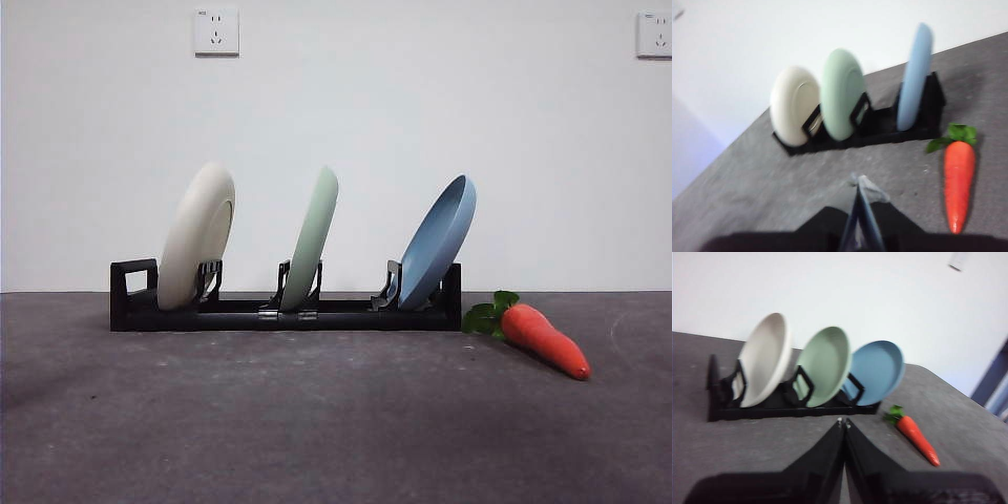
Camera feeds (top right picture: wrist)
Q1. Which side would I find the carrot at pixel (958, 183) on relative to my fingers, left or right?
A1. right

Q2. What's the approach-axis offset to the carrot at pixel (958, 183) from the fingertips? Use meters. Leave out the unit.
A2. 0.183

